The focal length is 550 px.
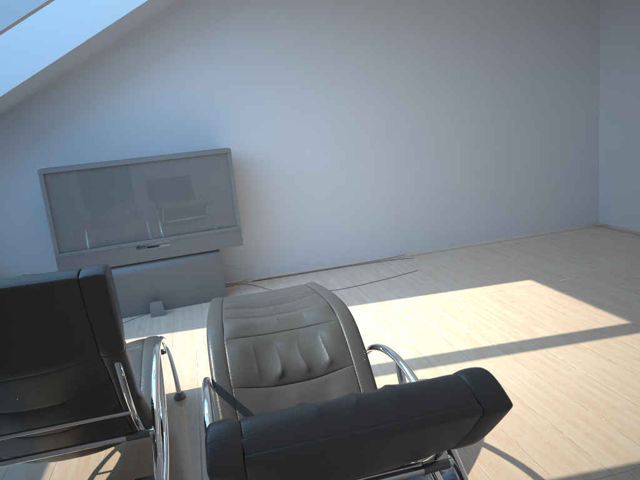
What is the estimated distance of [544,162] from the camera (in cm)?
653

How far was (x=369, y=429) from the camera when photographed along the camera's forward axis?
4.21 ft

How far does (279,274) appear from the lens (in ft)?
19.8

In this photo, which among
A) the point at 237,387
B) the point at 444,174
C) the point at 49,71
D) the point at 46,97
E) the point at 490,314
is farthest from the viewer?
the point at 444,174

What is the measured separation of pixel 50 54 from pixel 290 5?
2316 mm

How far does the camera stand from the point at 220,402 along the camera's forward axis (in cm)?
236

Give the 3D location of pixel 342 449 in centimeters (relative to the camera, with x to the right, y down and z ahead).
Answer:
(5, 48, 127)

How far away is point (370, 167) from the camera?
6.05 metres

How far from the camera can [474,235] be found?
6.49 meters

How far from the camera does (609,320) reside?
13.2ft

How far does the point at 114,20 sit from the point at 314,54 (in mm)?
1975

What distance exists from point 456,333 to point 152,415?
2.50m

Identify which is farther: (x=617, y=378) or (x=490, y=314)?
(x=490, y=314)

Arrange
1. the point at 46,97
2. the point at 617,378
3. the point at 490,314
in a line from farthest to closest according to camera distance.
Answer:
the point at 46,97 > the point at 490,314 > the point at 617,378

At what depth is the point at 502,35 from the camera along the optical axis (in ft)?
20.1

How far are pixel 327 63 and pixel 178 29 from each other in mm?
1513

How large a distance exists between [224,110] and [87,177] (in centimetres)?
149

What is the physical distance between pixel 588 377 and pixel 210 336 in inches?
87.1

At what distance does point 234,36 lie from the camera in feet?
18.0

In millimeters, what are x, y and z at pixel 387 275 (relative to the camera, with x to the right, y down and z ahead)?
(697, 363, 5696)

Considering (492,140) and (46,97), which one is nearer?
(46,97)

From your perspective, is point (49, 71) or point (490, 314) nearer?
point (490, 314)

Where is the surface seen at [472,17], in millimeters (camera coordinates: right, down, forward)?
(1649, -2407, 6005)
